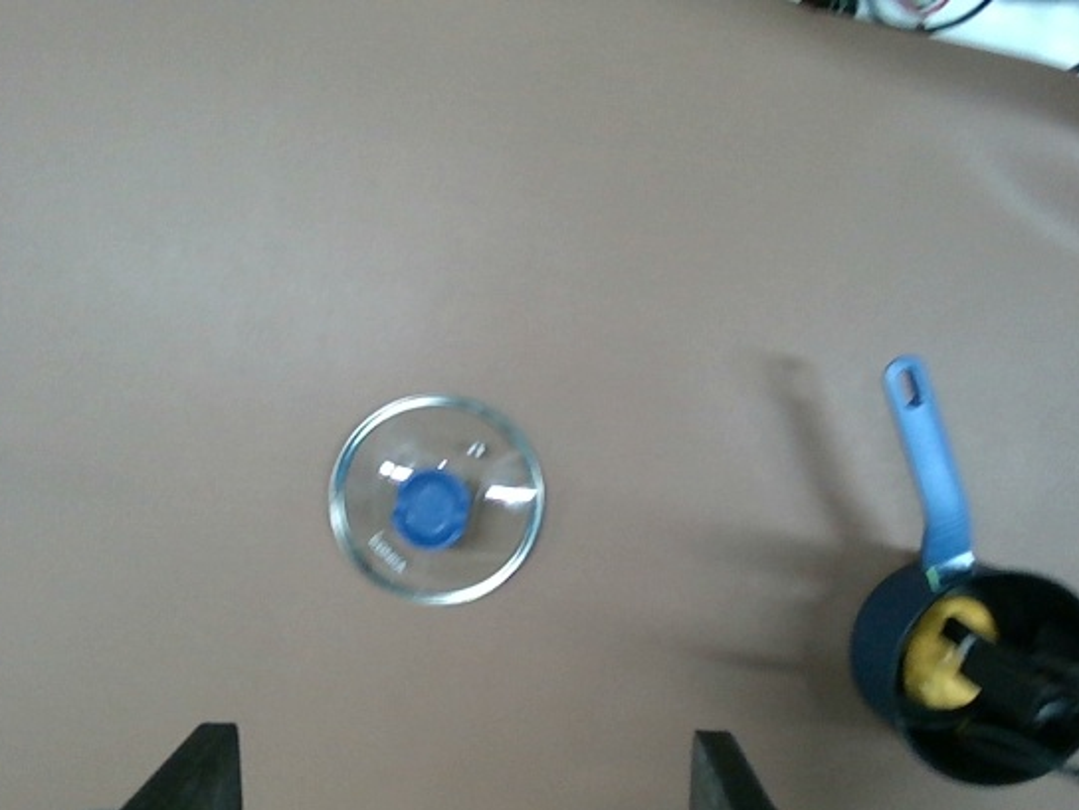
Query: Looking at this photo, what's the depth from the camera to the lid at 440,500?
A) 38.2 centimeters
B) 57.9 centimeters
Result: B
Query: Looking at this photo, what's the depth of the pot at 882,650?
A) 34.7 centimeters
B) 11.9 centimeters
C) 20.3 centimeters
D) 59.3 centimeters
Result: D
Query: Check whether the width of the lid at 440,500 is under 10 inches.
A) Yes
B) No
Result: A
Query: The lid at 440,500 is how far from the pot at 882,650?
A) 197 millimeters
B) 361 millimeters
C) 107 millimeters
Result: B
